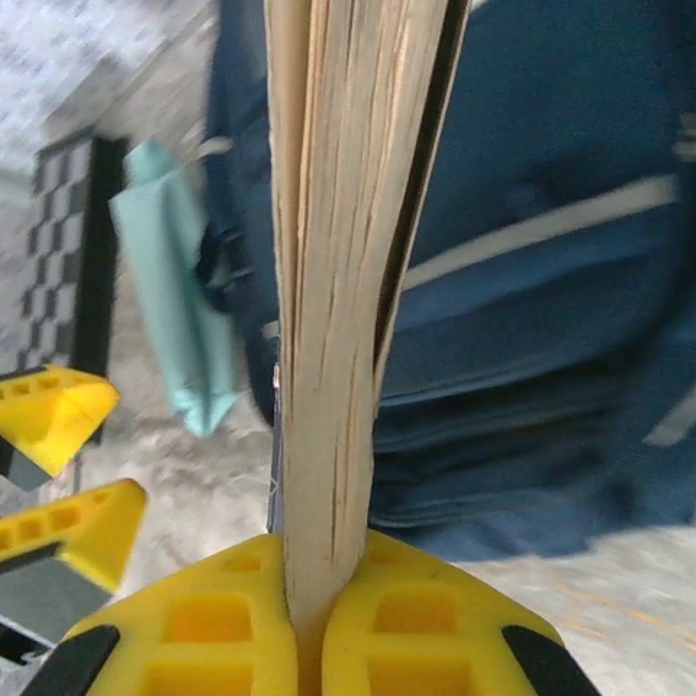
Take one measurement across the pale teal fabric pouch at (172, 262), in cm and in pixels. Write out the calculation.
Actual span ~ 26.4 cm
Opposite edges: (139, 146), (218, 424)
Apparent span = sqrt((218 - 139)**2 + (424 - 146)**2) = 289 px
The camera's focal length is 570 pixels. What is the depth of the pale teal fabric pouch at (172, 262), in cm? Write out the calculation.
Depth = focal length * actual span / apparent span = 570 * 26.4 / 289 = 52.1 cm
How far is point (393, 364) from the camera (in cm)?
27.7
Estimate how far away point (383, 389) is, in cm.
28.0
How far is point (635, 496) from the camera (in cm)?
22.9
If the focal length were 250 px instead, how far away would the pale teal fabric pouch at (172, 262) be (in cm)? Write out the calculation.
Depth = focal length * actual span / apparent span = 250 * 26.4 / 289 = 22.8 cm
